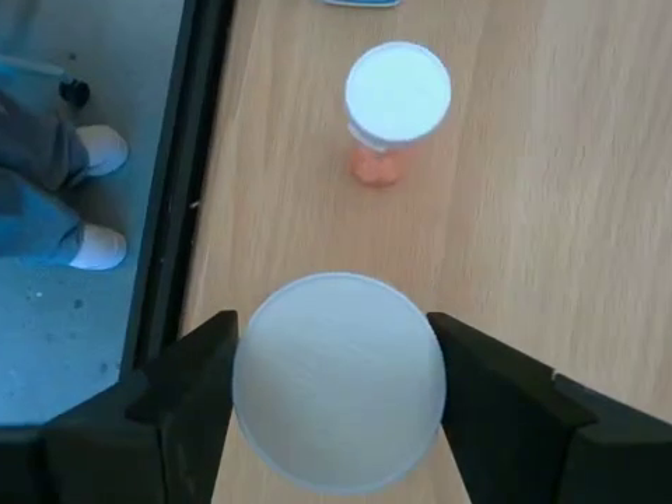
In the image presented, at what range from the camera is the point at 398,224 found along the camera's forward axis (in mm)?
173

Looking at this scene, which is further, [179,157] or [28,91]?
[28,91]

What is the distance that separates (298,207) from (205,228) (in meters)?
0.04

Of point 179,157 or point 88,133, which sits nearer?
point 179,157

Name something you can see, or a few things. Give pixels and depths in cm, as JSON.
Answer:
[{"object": "white-capped bottle", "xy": [335, 385], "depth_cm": 9.0}]

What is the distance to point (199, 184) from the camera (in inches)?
8.20

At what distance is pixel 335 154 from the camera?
175 millimetres

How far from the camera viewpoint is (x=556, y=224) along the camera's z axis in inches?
6.75

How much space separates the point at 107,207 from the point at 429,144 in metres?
1.05

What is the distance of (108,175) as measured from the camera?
1046 millimetres

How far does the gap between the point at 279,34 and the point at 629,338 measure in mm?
172

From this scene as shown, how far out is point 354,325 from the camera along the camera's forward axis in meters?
0.09

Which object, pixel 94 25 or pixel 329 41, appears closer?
pixel 329 41

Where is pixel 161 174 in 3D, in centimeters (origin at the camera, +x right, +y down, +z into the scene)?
(-8.4, -3.7, 21.0)

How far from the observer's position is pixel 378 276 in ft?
0.56

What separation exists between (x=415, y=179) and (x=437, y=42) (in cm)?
5.5

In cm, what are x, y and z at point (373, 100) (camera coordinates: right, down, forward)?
(0.9, -3.8, 11.3)

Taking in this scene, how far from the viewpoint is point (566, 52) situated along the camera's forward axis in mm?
177
